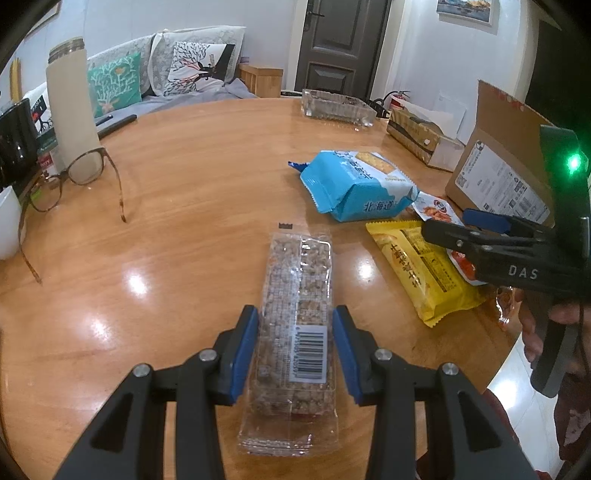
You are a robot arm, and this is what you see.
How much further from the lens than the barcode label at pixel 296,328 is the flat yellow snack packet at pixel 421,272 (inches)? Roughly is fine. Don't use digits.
One inch
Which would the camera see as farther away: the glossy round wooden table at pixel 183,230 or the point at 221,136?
The point at 221,136
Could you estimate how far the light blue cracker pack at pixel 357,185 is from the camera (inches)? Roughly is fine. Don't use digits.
Seven inches
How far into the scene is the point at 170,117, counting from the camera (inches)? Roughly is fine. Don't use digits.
Fifteen inches
